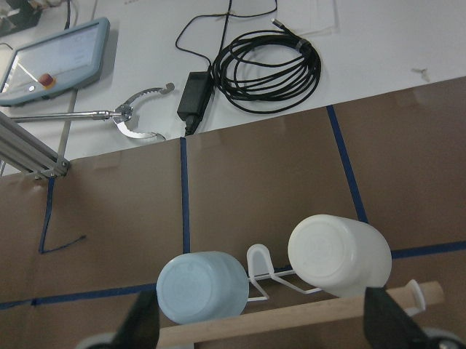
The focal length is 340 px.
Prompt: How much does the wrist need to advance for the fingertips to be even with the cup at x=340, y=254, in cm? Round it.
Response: 10 cm

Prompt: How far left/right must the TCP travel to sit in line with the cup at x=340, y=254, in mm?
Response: Right 70 mm

